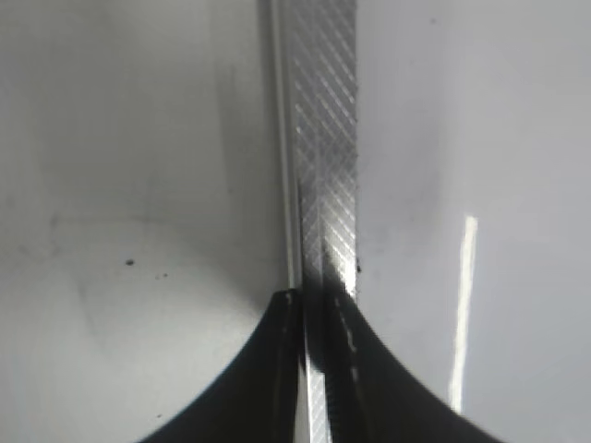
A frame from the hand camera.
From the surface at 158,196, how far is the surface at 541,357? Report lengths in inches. Roughly 5.1 inches.
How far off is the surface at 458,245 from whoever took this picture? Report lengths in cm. Depth: 12.6 centimeters.
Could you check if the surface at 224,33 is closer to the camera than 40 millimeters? no
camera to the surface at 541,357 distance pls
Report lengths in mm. Depth: 148 millimeters.
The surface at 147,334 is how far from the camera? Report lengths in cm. It's about 11.4 centimeters away.
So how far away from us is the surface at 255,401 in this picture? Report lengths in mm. 71 millimeters.
